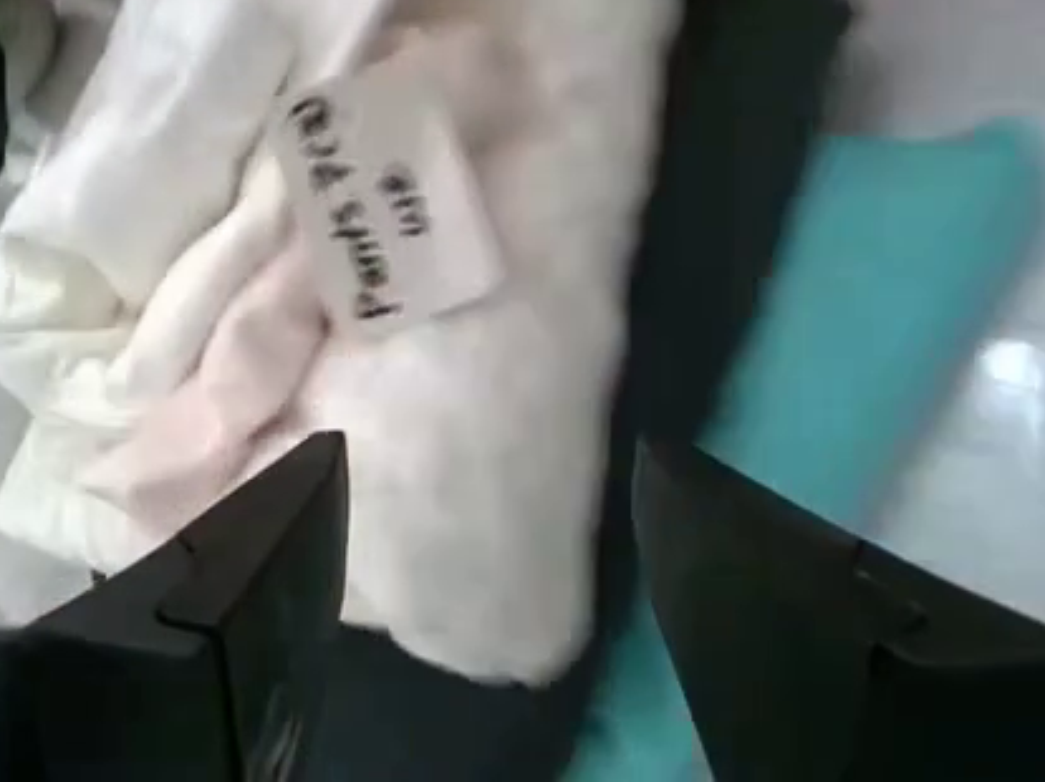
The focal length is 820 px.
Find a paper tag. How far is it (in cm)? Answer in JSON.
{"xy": [389, 215], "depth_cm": 18.0}
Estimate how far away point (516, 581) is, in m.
0.182
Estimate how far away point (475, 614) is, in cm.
17.8
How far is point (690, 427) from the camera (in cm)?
20.5
